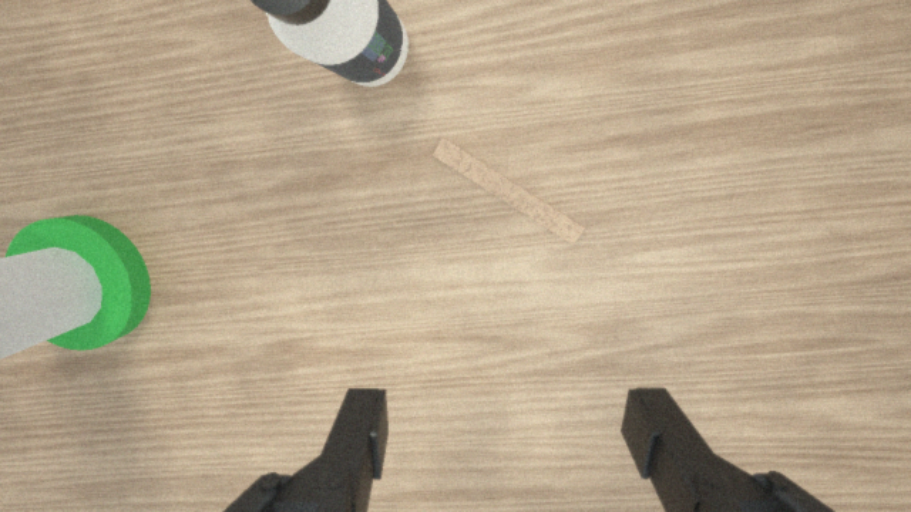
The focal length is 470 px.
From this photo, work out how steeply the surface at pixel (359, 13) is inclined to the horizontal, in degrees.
about 66 degrees
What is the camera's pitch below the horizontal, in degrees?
about 77 degrees
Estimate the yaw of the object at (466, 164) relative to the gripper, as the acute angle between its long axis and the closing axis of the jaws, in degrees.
about 32 degrees
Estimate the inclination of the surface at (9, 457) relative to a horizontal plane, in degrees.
about 0 degrees
